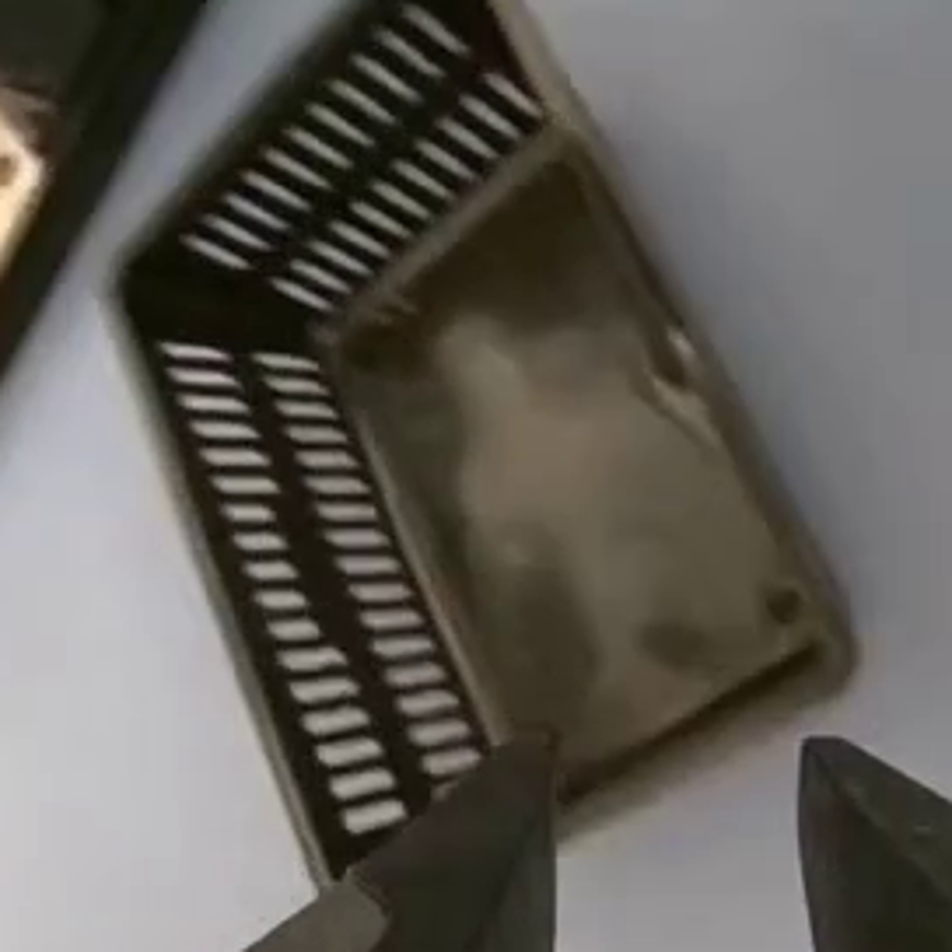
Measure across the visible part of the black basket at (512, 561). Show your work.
Physical size ≈ 15.1 cm
Edge pixels: (279, 85), (598, 785)
Apparent size = √((598 - 279)² + (785 - 85)²) = 769 px
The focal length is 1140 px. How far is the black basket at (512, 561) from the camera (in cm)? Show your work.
Depth = focal length × physical size / apparent size = 1140 × 15.1 / 769 = 22.4 cm
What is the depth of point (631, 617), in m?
0.233
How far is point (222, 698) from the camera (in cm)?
29.5
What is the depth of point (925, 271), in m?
0.204
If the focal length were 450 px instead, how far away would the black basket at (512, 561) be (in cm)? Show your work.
Depth = focal length × physical size / apparent size = 450 × 15.1 / 769 = 8.8 cm
